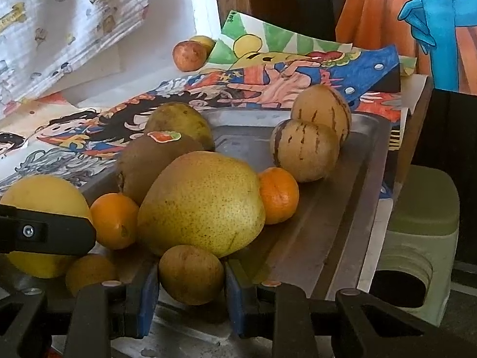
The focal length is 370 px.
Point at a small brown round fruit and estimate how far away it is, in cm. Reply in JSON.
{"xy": [191, 273], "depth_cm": 13.1}
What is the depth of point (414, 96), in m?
0.39
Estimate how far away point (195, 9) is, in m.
0.73
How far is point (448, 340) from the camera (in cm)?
5.5
